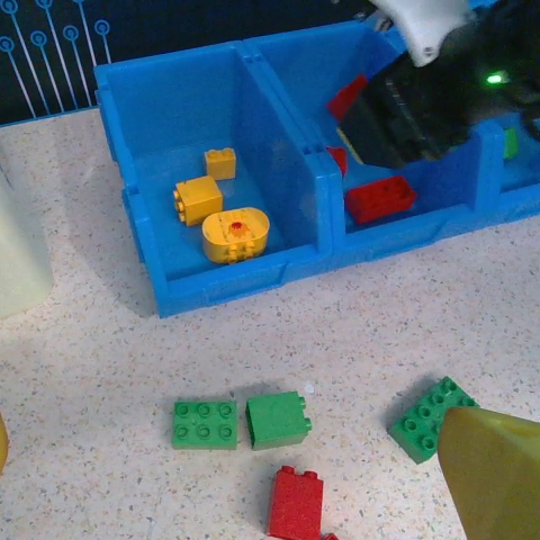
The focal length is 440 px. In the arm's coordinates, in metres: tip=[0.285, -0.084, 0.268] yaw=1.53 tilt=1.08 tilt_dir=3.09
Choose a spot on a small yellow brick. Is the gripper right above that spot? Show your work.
Small yellow brick: at (219, 160)
Going straight down, the gripper lands at: (213, 530)
Offset right in the image: about 0.000 m
Offset up in the image: about 0.334 m
Image right, in the arm's axes = (cos(yaw), sin(yaw)) = (cos(1.53), sin(1.53)) = (0.041, 0.999)
Image up, in the arm's axes = (-sin(yaw), cos(yaw)) = (-0.999, 0.041)
Move = offset right * image right + offset up * image up = 0.000 * (0.041, 0.999) + 0.334 * (-0.999, 0.041) = (-0.334, 0.014) m
Target = tip + move = (0.285, -0.084) + (-0.334, 0.014) = (-0.049, -0.070) m
Distance to move = sqrt((-0.334)^2 + 0.014^2) = 0.334 m
Lined up (within 0.02 m)? 0.334 >= 0.02, so no
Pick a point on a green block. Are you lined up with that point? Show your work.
Green block: at (414, 432)
Going straight down, the gripper lands at: (213, 530)
Offset right in the image: about 0.147 m
Offset up in the image: about 0.062 m
Image right, in the arm's axes = (cos(yaw), sin(yaw)) = (cos(1.53), sin(1.53)) = (0.041, 0.999)
Image up, in the arm's axes = (-sin(yaw), cos(yaw)) = (-0.999, 0.041)
Move = offset right * image right + offset up * image up = 0.147 * (0.041, 0.999) + 0.062 * (-0.999, 0.041) = (-0.056, 0.149) m
Target = tip + move = (0.285, -0.084) + (-0.056, 0.149) = (0.229, 0.065) m
Distance to move = sqrt((-0.056)^2 + 0.149^2) = 0.159 m
Lined up (within 0.02 m)? 0.159 >= 0.02, so no
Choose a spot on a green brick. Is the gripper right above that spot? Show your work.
Green brick: at (205, 424)
Going straight down, the gripper lands at: (213, 530)
Offset right in the image: about -0.008 m
Offset up in the image: about 0.067 m
Image right, in the arm's axes = (cos(yaw), sin(yaw)) = (cos(1.53), sin(1.53)) = (0.041, 0.999)
Image up, in the arm's axes = (-sin(yaw), cos(yaw)) = (-0.999, 0.041)
Move = offset right * image right + offset up * image up = -0.008 * (0.041, 0.999) + 0.067 * (-0.999, 0.041) = (-0.067, -0.005) m
Target = tip + move = (0.285, -0.084) + (-0.067, -0.005) = (0.218, -0.089) m
Distance to move = sqrt((-0.067)^2 + (-0.005)^2) = 0.067 m
Lined up (within 0.02 m)? 0.067 >= 0.02, so no
